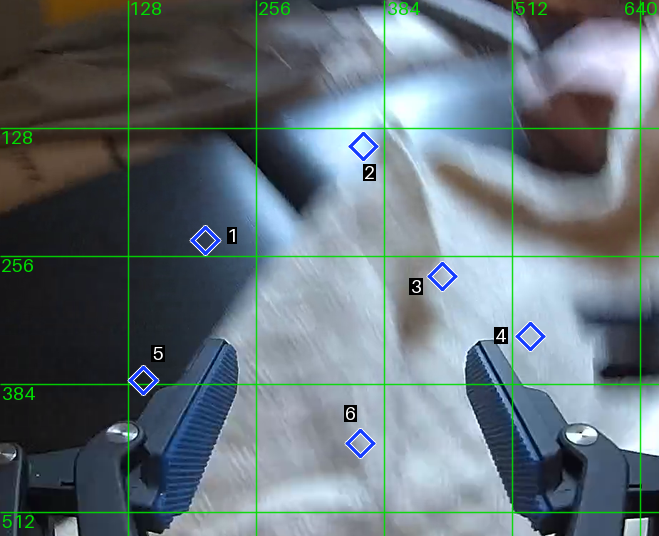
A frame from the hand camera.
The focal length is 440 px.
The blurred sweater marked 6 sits 19.7 cm from the camera.
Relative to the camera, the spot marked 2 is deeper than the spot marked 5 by 14.9 cm.
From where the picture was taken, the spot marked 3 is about 26.7 cm away.
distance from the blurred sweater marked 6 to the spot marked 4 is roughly 12.0 cm
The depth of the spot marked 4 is 24.0 cm.
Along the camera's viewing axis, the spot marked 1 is 29.0 cm out.
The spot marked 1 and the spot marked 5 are 10.8 cm apart.
